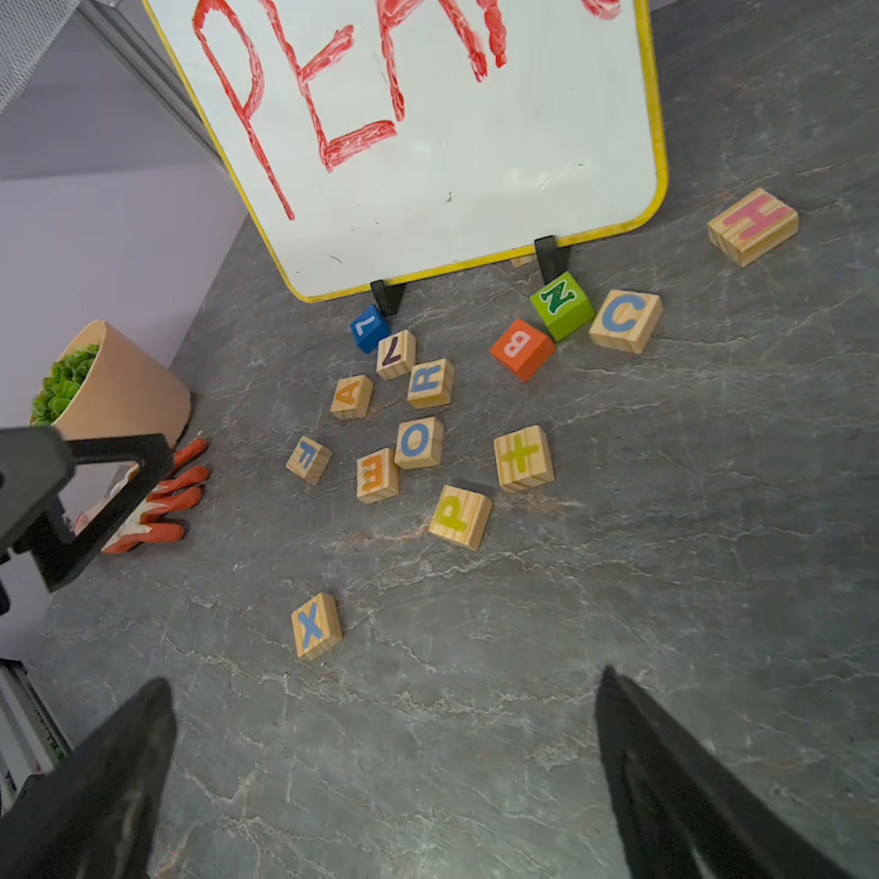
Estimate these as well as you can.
To line the gripper up with the block at (758, 221) in its own frame, it must move 6.3 centimetres up.
The distance separating the yellow-rimmed whiteboard at (426, 132) from the fingertips is 34.5 centimetres.
The distance separating the solid blue cube at (368, 327) from the fingertips is 35.5 centimetres.
